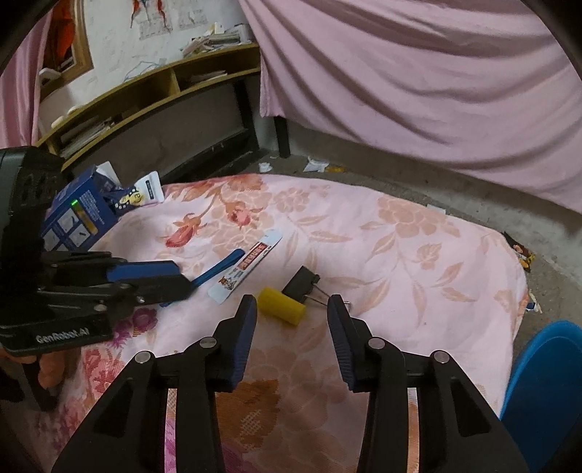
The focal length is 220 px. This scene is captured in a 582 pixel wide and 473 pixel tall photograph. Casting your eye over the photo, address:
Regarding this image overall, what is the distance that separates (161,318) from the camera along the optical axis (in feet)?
0.438

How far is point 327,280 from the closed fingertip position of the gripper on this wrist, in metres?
0.039

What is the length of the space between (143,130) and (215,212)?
1.068m

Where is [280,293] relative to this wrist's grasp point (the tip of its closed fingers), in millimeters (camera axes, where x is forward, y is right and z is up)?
(10, -6, 4)

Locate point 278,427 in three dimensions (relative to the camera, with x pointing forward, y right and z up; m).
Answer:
(0.085, -0.005, -0.094)

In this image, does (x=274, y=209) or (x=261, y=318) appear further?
(x=274, y=209)

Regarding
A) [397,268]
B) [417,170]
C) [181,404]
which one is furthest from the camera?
[417,170]

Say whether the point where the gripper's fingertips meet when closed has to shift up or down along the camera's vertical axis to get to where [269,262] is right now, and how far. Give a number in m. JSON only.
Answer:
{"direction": "up", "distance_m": 0.021}

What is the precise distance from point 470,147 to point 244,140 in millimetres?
1277

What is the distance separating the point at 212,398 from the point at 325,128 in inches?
40.33

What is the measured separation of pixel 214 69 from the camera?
0.775 m

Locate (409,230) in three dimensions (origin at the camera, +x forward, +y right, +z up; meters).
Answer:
(0.161, 0.097, 0.010)

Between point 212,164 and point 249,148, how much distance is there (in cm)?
30.5

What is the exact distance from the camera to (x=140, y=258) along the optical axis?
0.176m

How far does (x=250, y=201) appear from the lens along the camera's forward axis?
0.218 meters

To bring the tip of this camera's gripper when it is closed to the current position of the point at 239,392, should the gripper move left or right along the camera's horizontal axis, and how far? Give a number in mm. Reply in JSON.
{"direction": "left", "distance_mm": 28}

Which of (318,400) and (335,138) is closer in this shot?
(318,400)

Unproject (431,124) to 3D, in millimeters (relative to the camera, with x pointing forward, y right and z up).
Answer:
(603, 514, 427)

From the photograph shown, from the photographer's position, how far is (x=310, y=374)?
108mm

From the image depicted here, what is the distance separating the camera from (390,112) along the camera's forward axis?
0.675m

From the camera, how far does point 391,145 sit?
0.757 m

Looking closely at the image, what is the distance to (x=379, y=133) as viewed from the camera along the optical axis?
75.9 centimetres

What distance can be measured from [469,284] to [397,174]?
981 millimetres

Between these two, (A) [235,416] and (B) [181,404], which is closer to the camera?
(B) [181,404]

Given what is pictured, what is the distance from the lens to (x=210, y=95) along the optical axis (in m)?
1.040

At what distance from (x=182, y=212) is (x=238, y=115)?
132.2 centimetres

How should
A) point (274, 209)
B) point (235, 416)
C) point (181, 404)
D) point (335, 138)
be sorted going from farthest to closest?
point (335, 138), point (274, 209), point (235, 416), point (181, 404)
